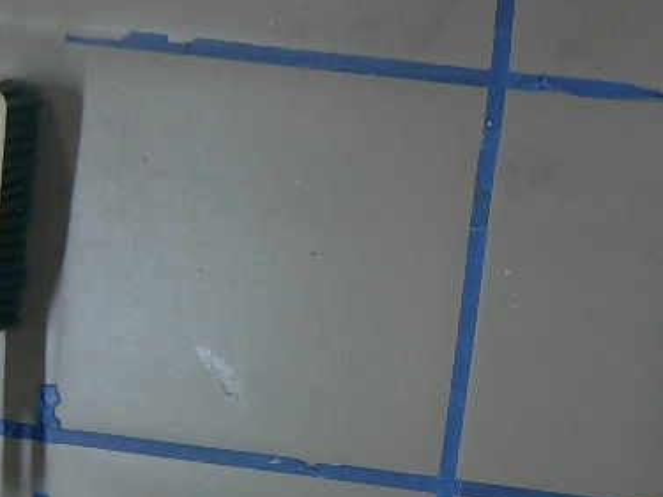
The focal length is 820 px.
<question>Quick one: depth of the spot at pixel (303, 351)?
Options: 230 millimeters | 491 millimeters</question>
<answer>491 millimeters</answer>
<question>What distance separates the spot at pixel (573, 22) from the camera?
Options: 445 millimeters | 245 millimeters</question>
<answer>445 millimeters</answer>
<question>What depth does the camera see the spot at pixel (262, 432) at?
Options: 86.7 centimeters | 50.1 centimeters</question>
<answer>50.1 centimeters</answer>
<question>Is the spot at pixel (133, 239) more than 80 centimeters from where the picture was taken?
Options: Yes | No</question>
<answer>No</answer>
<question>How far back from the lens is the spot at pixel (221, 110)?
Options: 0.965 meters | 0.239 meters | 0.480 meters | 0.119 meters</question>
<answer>0.480 meters</answer>
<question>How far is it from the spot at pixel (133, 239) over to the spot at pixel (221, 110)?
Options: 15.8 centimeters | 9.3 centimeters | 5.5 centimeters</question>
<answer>9.3 centimeters</answer>
